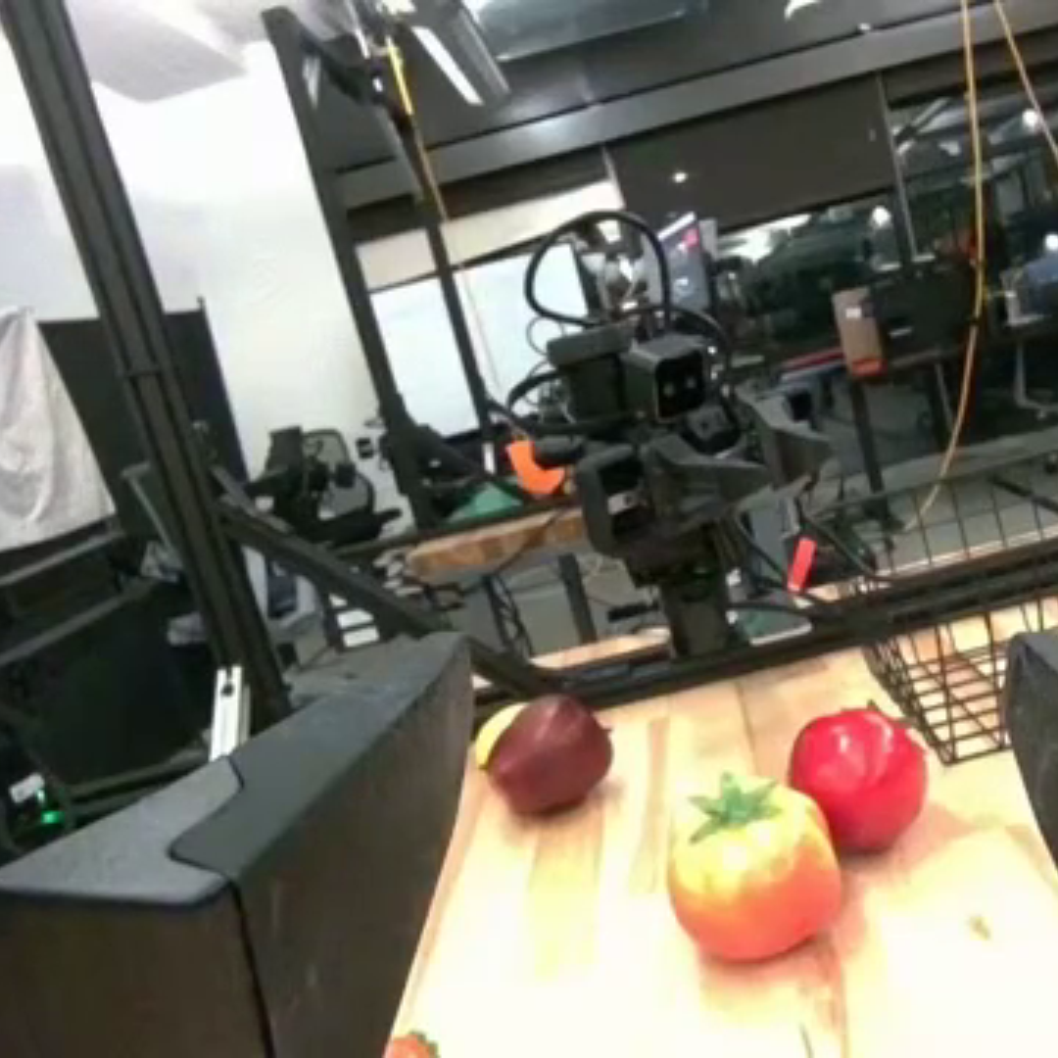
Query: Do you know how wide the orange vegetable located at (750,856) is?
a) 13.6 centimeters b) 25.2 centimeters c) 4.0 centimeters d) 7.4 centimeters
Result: d)
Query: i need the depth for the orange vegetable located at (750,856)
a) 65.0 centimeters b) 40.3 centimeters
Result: b)
